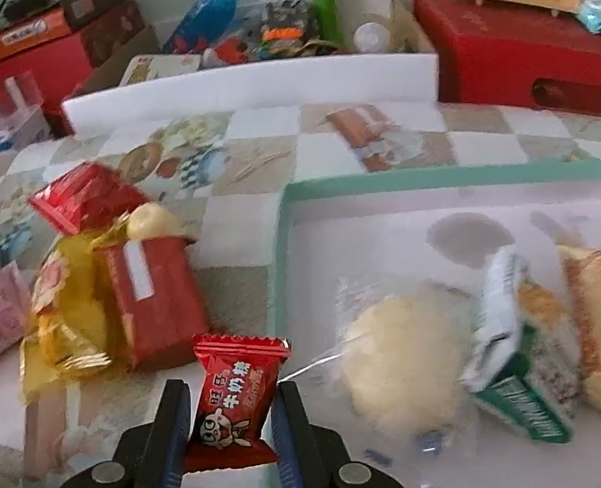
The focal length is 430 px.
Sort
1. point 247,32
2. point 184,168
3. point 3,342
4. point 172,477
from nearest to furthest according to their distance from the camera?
point 172,477 < point 3,342 < point 184,168 < point 247,32

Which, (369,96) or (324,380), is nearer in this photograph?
(324,380)

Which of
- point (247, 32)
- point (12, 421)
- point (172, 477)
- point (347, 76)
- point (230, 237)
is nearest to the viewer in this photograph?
point (172, 477)

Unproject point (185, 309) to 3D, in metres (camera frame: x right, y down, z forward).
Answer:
(-0.056, 0.032, 0.201)

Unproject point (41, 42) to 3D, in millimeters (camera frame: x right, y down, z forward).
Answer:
(-360, -309, 492)

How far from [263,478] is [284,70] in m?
0.354

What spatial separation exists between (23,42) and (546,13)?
77.6 cm

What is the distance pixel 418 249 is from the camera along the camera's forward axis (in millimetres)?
247

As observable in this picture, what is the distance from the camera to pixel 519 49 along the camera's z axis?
0.399 meters

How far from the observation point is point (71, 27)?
48.0cm

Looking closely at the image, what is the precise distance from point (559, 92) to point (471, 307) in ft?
1.311

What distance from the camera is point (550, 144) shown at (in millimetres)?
311

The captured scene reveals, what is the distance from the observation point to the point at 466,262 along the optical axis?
236mm

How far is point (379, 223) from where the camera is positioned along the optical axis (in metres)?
0.265

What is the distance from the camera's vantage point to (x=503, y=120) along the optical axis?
0.338m

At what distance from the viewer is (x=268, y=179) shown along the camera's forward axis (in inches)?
12.16

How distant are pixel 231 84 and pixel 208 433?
1.202 ft

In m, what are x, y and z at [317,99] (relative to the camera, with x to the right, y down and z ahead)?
(0.020, -0.143, 0.406)

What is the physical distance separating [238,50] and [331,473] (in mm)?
555

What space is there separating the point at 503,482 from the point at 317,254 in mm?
161

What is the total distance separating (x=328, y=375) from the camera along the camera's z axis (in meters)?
0.194

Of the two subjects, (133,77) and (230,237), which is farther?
(133,77)
